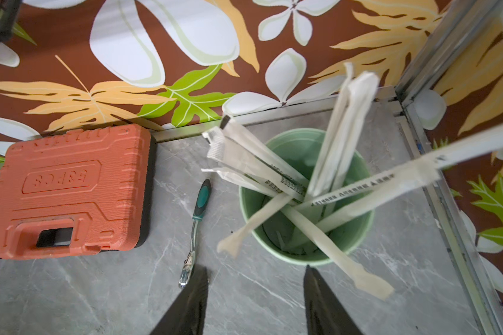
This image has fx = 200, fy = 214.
Prompt: If a caption for this image read 'the green handle at pixel 204,191 is on the left, the green cup at pixel 296,144 is on the right', would the caption contain an error? Answer in JSON.
Response: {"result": "no"}

Prompt: With a depth crop keeping only points closer than some threshold, which of the green handle at pixel 204,191 or the green cup at pixel 296,144 could be kept while the other is removed? Answer in JSON.
Response: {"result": "the green cup"}

Prompt: If a ripple spread out evenly in all directions from the camera, which object would it pass first, the green handle at pixel 204,191 or the green cup at pixel 296,144? Answer in JSON.
Response: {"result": "the green cup"}

